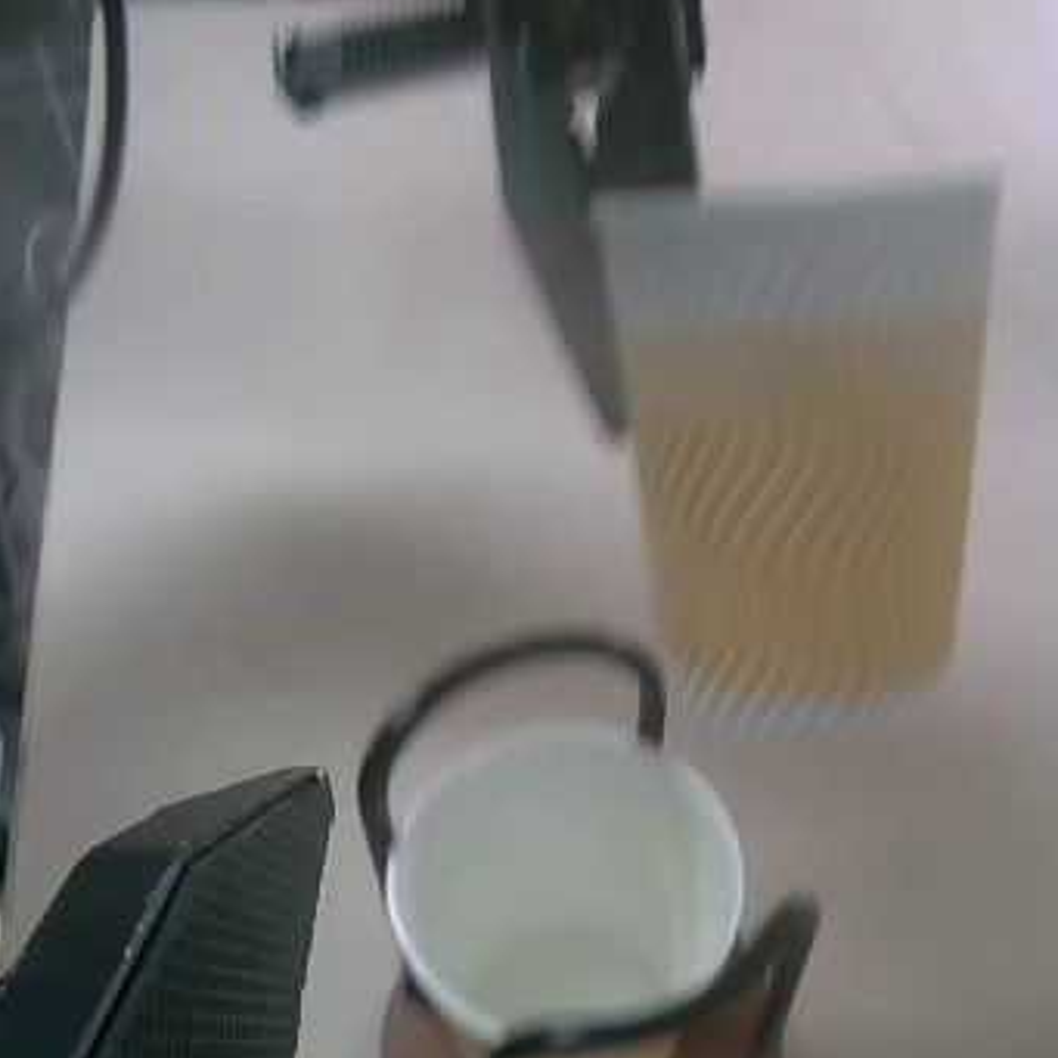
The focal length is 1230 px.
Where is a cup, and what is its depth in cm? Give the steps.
Pixel: (802, 336)
Endpoints: (638, 458), (975, 439)
Apparent size = √((975 − 638)² + (458 − 439)²) = 338 px
Physical size ≈ 5.7 cm
Depth = focal length × physical size ÷ apparent size = 1230 × 5.7 ÷ 338 = 20.7 cm
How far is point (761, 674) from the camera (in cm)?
22.8
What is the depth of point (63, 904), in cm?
7.2
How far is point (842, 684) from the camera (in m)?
0.226
